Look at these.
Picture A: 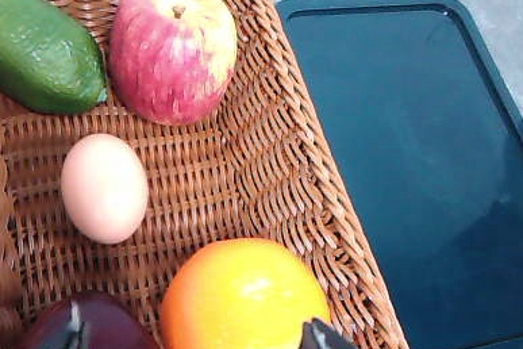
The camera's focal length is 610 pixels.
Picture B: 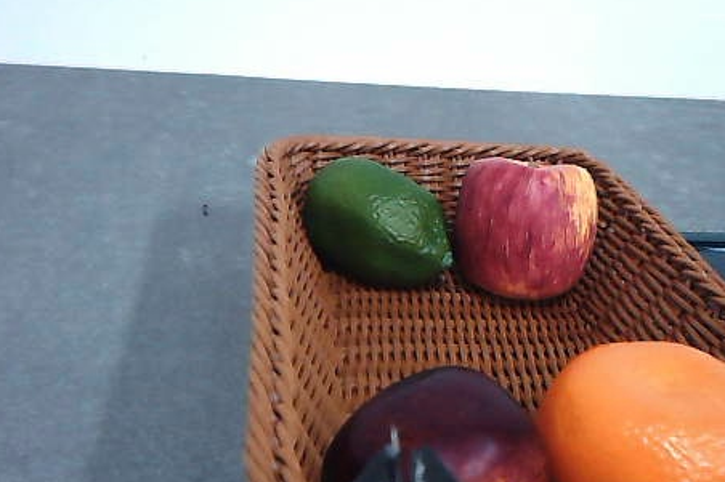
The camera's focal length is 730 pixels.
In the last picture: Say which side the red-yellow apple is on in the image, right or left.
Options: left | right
right
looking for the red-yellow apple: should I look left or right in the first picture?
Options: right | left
left
